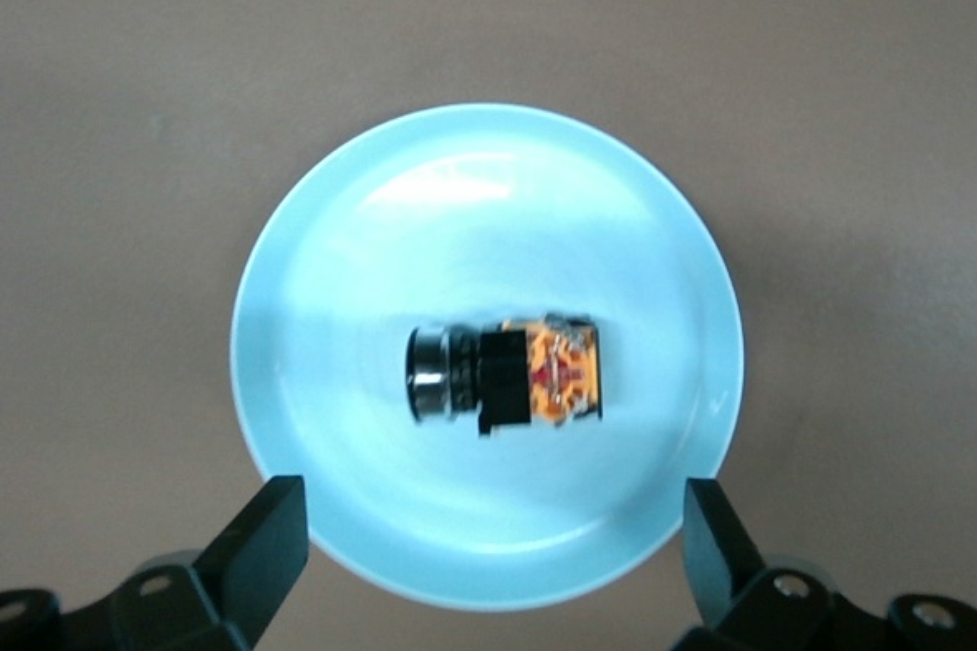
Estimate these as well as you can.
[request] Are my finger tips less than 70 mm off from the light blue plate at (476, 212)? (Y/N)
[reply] N
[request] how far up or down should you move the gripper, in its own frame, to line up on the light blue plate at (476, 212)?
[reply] up 77 mm
